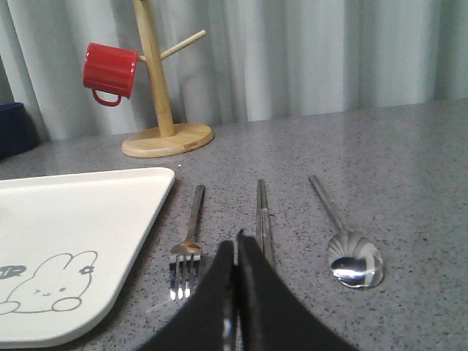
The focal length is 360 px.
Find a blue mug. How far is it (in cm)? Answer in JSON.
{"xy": [18, 131], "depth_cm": 62.6}
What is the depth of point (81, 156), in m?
0.574
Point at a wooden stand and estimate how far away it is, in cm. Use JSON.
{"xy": [168, 139], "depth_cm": 57.3}
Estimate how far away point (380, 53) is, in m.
0.624
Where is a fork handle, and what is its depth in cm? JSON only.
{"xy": [200, 188], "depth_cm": 41.0}
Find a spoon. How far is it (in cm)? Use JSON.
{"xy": [355, 259], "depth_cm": 25.6}
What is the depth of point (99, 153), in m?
0.581
